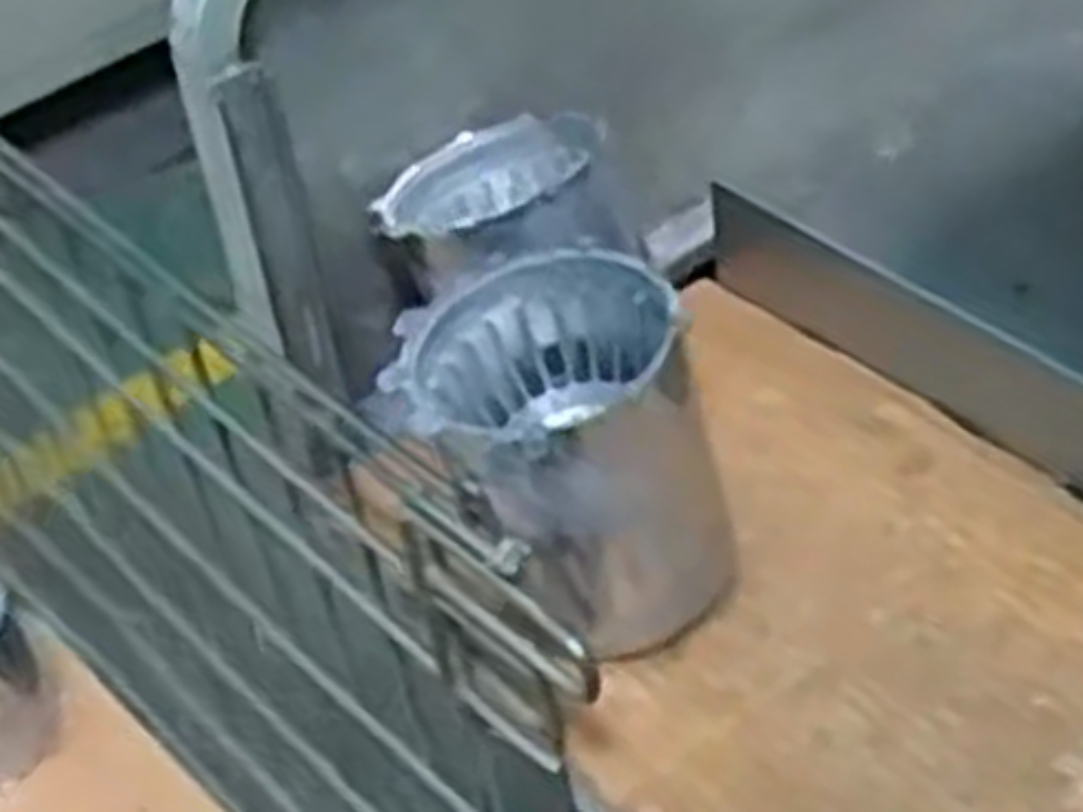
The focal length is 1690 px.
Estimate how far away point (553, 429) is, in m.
0.543
